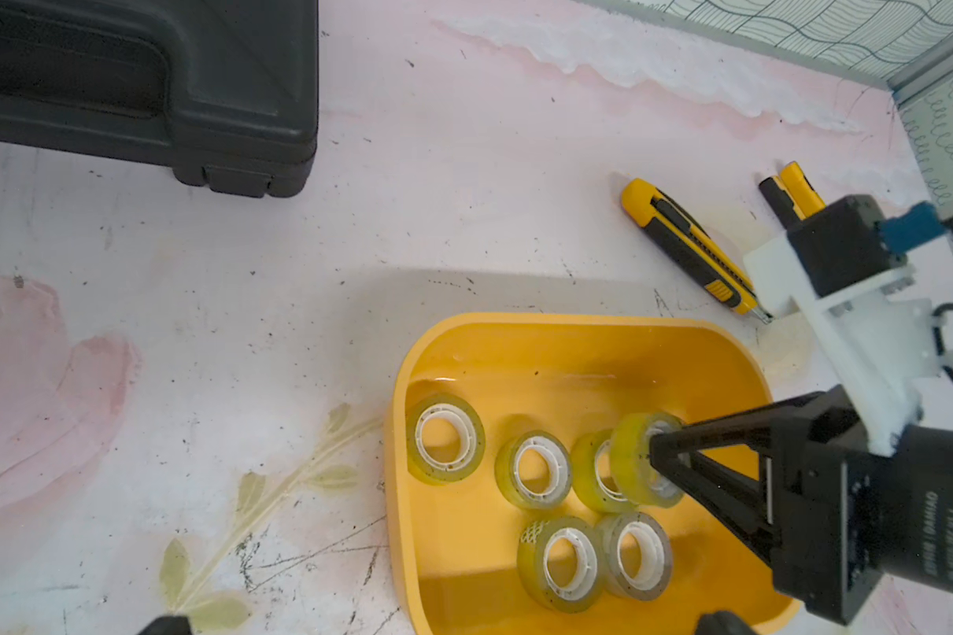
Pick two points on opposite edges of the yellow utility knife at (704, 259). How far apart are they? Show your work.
True size ≈ 13.7 cm
Opposite edges: (626, 186), (755, 307)
Size in the image = √((755 − 626)² + (307 − 186)²) = 177 px
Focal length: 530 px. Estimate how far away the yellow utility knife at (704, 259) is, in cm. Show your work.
Distance from the camera = focal length × true size ÷ size in the image = 530 × 13.7 ÷ 177 = 41.0 cm
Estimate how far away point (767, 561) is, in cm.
24.1
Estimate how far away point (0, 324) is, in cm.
24.9
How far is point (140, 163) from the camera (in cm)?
29.4
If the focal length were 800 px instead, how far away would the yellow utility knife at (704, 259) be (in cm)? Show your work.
Distance from the camera = focal length × true size ÷ size in the image = 800 × 13.7 ÷ 177 = 61.9 cm
